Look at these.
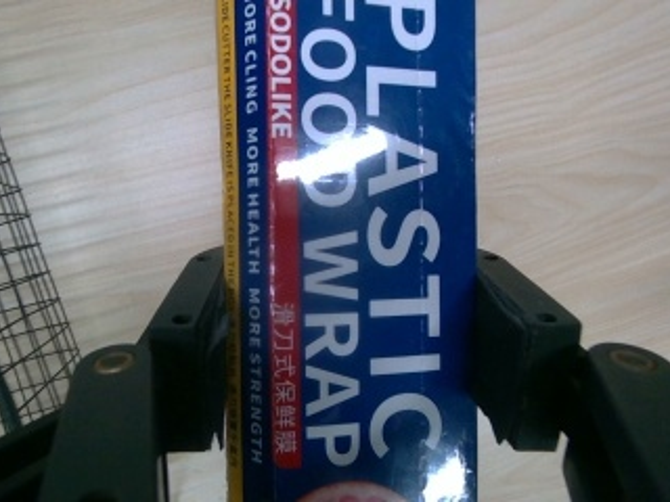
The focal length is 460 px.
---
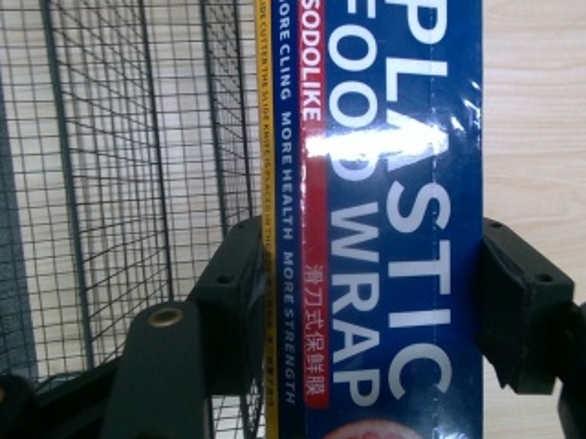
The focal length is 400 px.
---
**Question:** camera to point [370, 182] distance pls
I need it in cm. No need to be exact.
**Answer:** ~8 cm

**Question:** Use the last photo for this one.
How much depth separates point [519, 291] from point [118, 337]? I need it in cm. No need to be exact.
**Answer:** ~29 cm

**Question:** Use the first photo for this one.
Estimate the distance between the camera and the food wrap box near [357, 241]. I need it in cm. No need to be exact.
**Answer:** ~8 cm

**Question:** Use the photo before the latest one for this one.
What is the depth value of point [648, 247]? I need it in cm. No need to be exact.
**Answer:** ~32 cm

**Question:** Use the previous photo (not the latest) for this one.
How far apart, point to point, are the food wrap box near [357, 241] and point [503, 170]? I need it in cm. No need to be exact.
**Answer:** ~23 cm

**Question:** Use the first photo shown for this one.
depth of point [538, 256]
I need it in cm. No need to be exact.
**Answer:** ~30 cm

